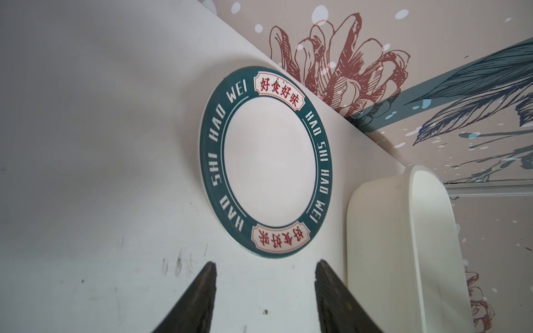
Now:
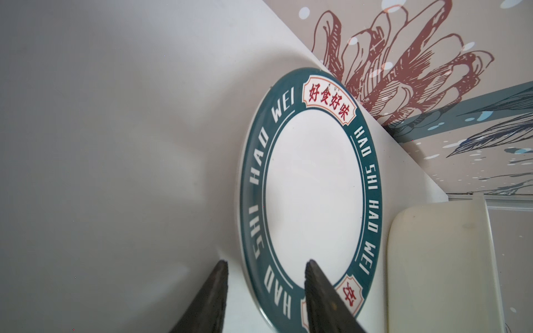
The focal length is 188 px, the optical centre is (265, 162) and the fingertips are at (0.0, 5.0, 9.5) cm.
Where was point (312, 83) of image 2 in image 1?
[262, 77]
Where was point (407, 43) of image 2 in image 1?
[341, 47]
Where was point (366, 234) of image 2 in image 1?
[318, 194]
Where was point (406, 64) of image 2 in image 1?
[346, 63]
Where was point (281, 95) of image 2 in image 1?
[234, 84]
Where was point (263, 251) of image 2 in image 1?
[221, 185]
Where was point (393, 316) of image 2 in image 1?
[349, 266]
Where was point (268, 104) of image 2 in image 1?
[223, 89]
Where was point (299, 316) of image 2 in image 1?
[249, 234]
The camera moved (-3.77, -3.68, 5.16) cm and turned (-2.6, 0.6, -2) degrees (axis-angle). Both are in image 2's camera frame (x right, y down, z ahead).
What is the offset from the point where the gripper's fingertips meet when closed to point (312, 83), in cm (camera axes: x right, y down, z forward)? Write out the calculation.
Same point in image 1: (262, 77)
Lens distortion: small
Without the rotation = (262, 77) rotated by (2.6, -0.6, 2) degrees = (263, 66)
Parallax in x = 263 − 312 = -49 px
Pixels from centre = 263 − 265 = -2 px
Depth = (focal length × move right − pixels from centre × move ahead) / parallax = (188 × (-3.77) − (-2) × 5.16) / (-49) = (-708.76 − (-10.32)) / (-49) = -698.44 / (-49) = 14.3 cm
Right of the camera ≈ 3.6 cm
Down from the camera ≈ -5.7 cm
Offset = (right, down, depth) − fingertips = (3.6, -5.7, 14.3) − (0.0, 5.0, 9.5) = (3.6, -10.7, 4.8) cm
Is that point where the fingertips would close? no
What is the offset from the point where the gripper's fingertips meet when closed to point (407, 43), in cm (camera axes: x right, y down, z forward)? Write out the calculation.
Same point in image 1: (341, 47)
Lens distortion: small
Without the rotation = (341, 47) rotated by (2.6, -0.6, 2) degrees = (345, 38)
Parallax in x = 345 − 407 = -62 px
Pixels from centre = 345 − 265 = 80 px
Depth = (focal length × move right − pixels from centre × move ahead) / parallax = (188 × (-3.77) − 80 × 5.16) / (-62) = (-708.76 − 412.8) / (-62) = -1121.56 / (-62) = 18.1 cm
Right of the camera ≈ 13.8 cm
Down from the camera ≈ -10.8 cm
Offset = (right, down, depth) − fingertips = (13.8, -10.8, 18.1) − (0.0, 5.0, 9.5) = (13.8, -15.8, 8.6) cm
Is that point where the fingertips would close? no
